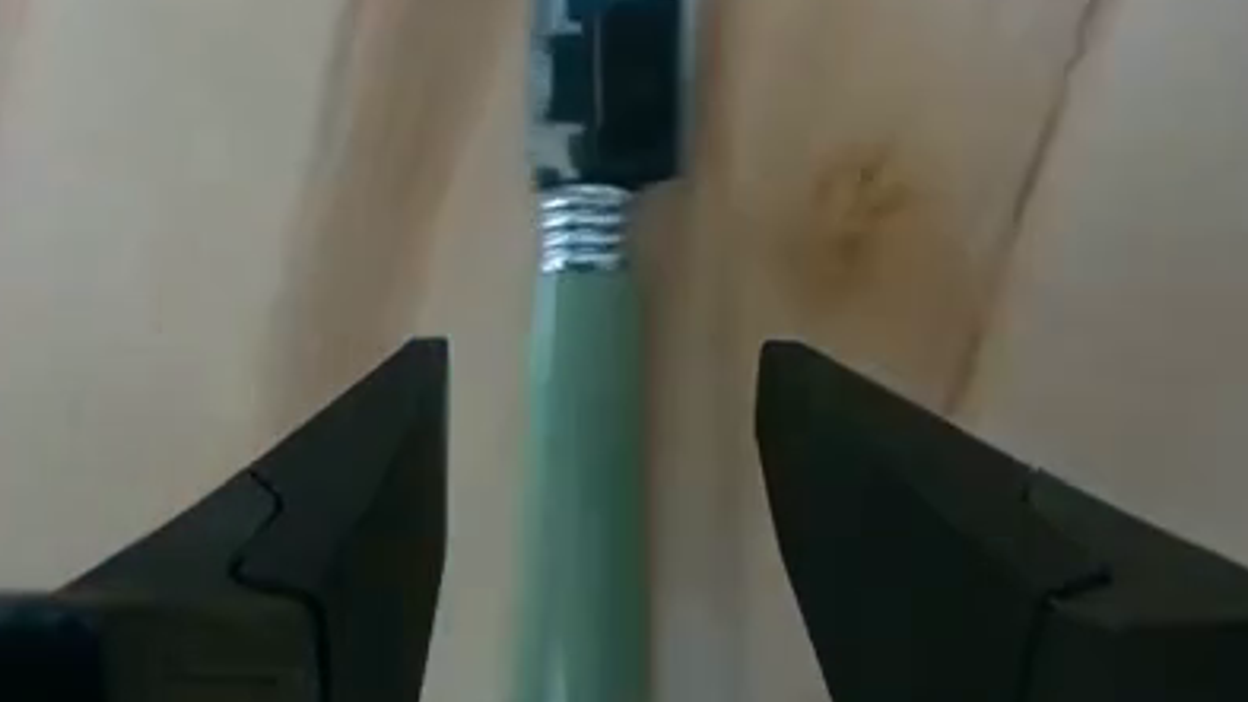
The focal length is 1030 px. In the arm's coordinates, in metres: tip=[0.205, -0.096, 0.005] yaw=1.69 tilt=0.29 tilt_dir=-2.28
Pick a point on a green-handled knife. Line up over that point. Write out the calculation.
Green-handled knife: pixel (585, 417)
Going straight down, the gripper lands at: (622, 346)
Error right in the picture ≈ -0.005 m
Error up in the picture ≈ -0.008 m
Picture right, in the arm's axes = (cos(yaw), sin(yaw)) = (cos(1.69), sin(1.69)) = (-0.119, 0.993)
Picture up, in the arm's axes = (-sin(yaw), cos(yaw)) = (-0.993, -0.119)
Move = error right × picture right + error up × picture up = -0.005 × (-0.119, 0.993) + (-0.008) × (-0.993, -0.119) = (0.009, -0.004) m
Target = tip + move = (0.205, -0.096) + (0.009, -0.004) = (0.214, -0.100) m
Distance to move = √(0.009² + (-0.004)²) = 0.010 m
Lined up already (within 0.02 m)? 0.010 < 0.02, so yes
